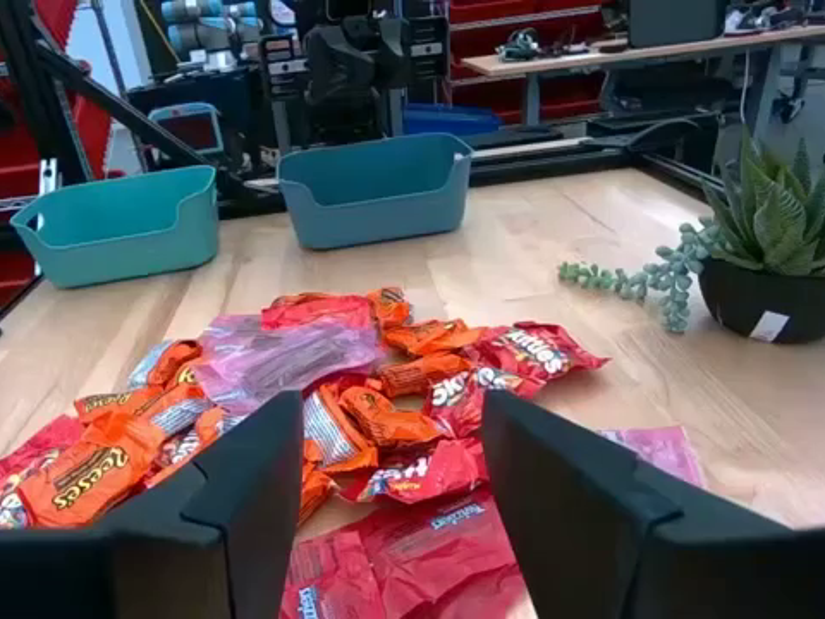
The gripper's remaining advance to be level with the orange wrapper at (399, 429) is 156 mm.
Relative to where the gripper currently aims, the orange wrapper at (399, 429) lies 18 mm right and 102 mm down.
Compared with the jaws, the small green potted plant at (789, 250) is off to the right.
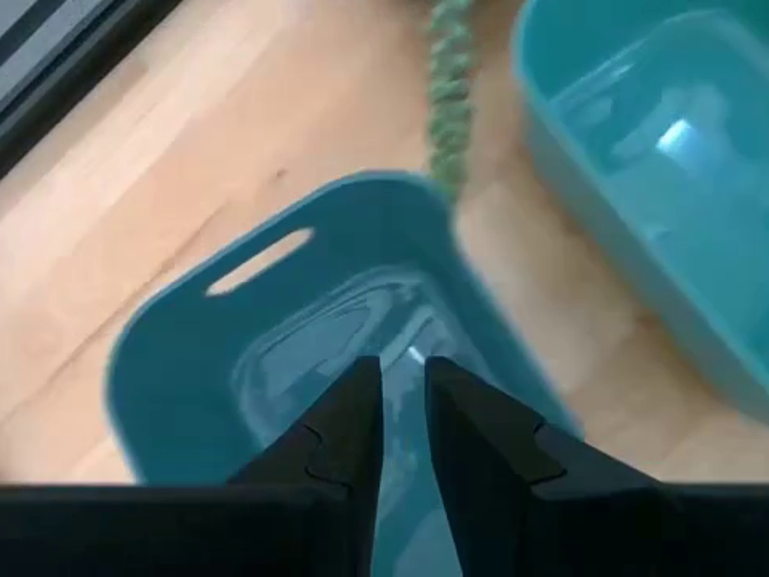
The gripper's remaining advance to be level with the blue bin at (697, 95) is 161 mm.
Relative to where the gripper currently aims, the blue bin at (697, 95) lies 147 mm right and 60 mm up.
